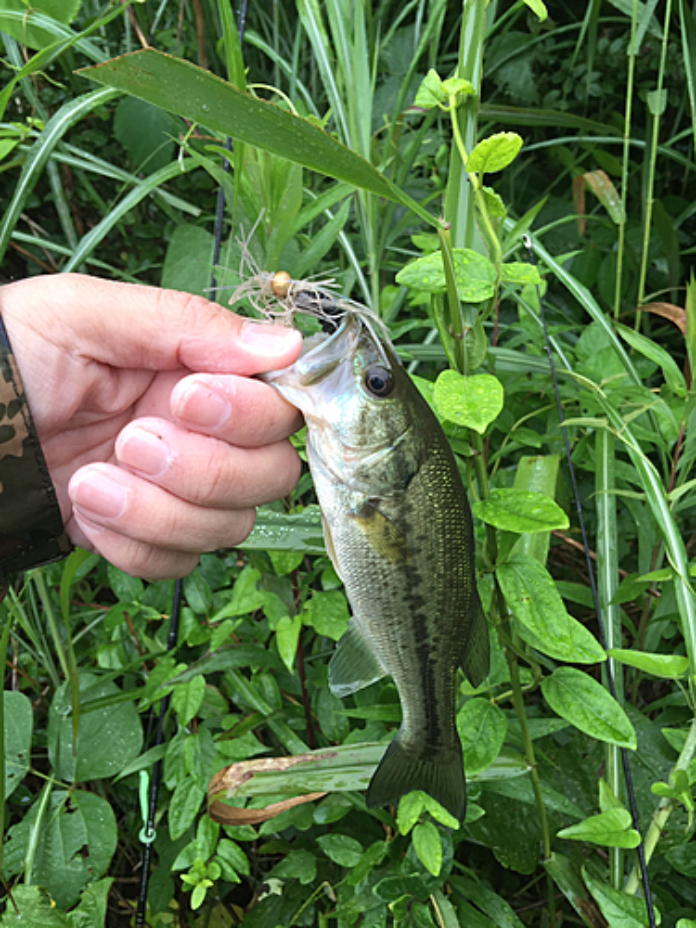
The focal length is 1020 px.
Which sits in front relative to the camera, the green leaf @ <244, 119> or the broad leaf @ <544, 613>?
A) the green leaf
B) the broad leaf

A

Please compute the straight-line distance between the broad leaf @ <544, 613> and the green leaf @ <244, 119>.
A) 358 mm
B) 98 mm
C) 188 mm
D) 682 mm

C

